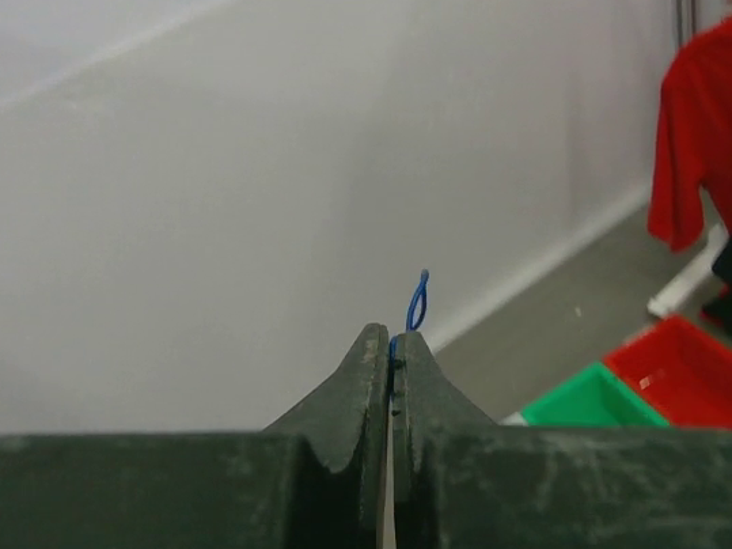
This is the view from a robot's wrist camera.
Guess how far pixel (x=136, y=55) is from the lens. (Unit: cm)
61.3

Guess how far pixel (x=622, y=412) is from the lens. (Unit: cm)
69.2

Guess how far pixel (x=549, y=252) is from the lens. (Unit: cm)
99.1

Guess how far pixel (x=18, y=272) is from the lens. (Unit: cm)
65.2

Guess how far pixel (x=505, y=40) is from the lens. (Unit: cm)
79.2

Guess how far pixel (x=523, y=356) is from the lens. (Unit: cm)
86.6

